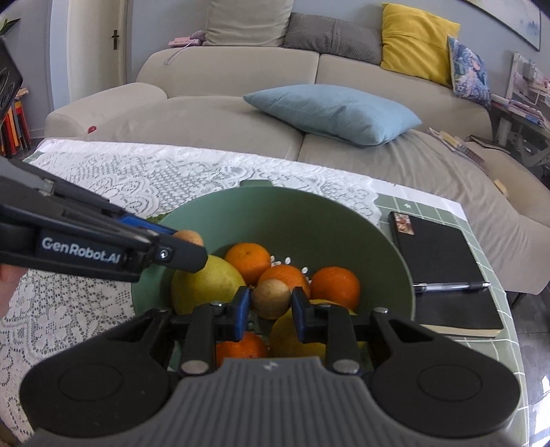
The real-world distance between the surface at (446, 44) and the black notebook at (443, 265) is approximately 1278 mm.
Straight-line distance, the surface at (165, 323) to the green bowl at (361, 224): 187 mm.
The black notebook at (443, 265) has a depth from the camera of 280 mm.
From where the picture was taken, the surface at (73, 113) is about 696 mm away.
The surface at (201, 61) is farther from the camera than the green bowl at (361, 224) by 845 mm.
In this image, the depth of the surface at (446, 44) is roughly 792 mm.
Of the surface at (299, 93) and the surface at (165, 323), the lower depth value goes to the surface at (165, 323).
